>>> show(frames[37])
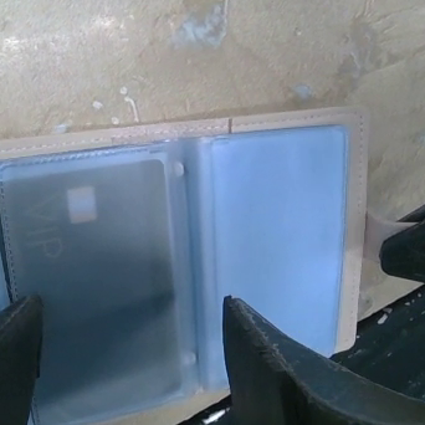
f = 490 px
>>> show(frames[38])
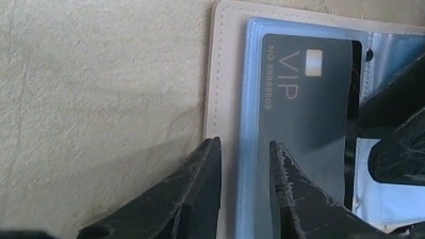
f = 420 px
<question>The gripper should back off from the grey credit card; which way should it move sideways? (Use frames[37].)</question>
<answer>right</answer>
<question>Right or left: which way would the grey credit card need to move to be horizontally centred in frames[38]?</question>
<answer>left</answer>
